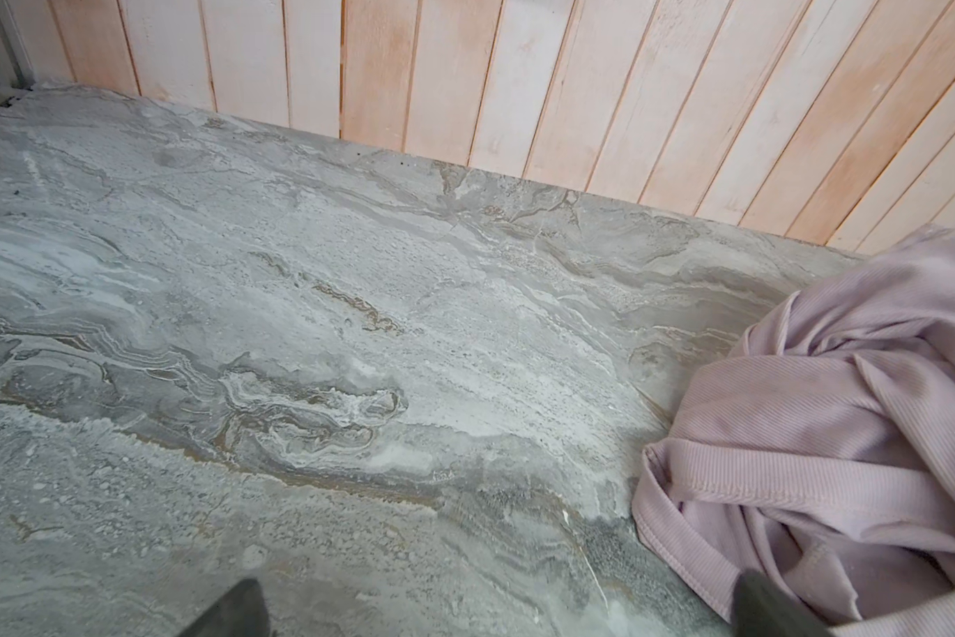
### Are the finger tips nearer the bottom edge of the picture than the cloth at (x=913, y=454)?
yes

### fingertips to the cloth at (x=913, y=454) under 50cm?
yes

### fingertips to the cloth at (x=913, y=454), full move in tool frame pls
right: 19.4cm, down: 5.6cm, forward: 10.6cm

